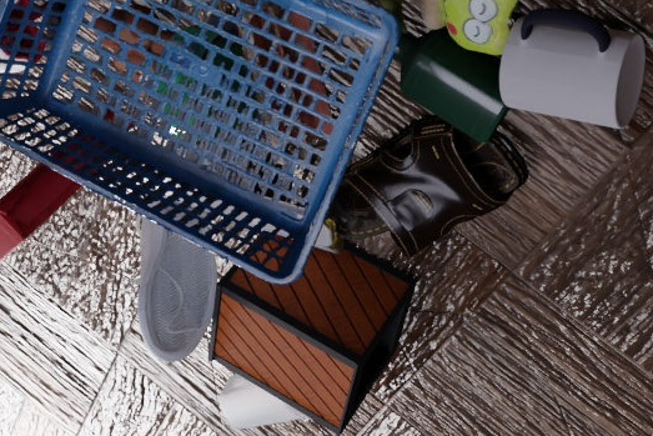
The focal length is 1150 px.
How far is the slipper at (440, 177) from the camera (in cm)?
112.8
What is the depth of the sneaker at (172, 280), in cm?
131.0
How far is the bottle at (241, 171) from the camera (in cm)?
126.7
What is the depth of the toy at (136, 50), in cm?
124.7
